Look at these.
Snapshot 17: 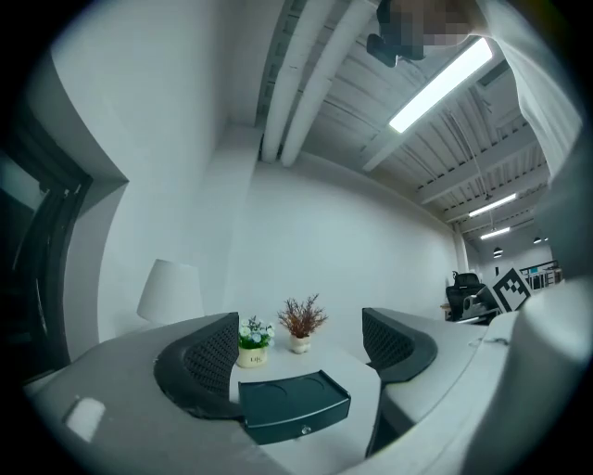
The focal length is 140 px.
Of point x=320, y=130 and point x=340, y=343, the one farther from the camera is point x=320, y=130.
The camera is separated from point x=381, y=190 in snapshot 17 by 2.0m.
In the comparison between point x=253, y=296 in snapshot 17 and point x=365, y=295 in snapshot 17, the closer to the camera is point x=253, y=296 in snapshot 17.
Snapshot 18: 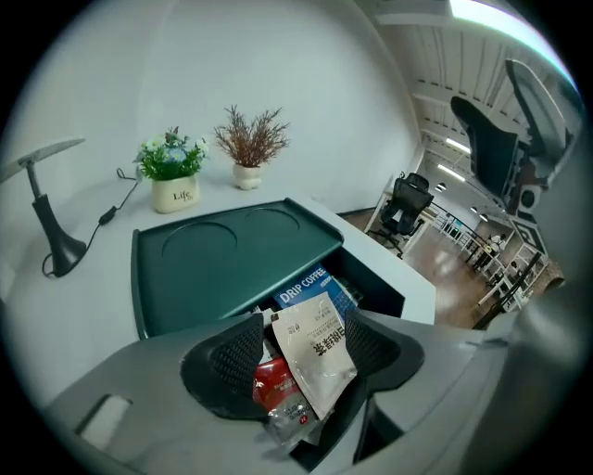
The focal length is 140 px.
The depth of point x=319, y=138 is 1.2m.
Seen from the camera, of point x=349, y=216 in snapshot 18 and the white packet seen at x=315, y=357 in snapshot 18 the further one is point x=349, y=216 in snapshot 18.
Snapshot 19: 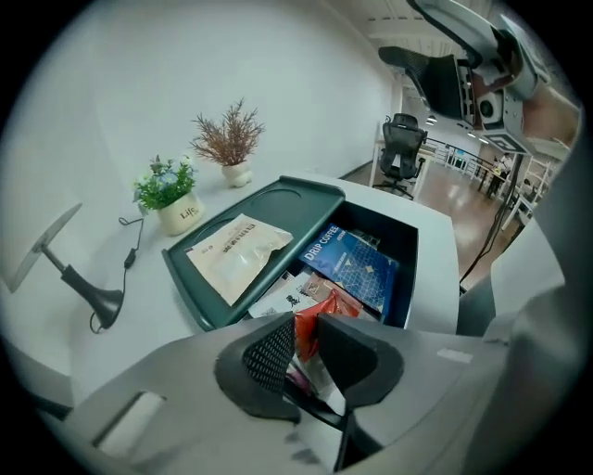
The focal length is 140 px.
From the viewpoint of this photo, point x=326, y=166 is 1.8m away.
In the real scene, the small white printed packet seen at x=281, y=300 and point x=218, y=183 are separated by 0.6m, point to point.
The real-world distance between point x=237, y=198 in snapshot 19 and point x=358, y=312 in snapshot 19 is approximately 0.4m.
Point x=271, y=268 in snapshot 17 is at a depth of 1.2m.
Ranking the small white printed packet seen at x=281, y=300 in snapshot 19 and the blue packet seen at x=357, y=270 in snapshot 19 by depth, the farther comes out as the blue packet.
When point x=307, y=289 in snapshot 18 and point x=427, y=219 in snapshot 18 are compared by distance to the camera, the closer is point x=307, y=289 in snapshot 18.
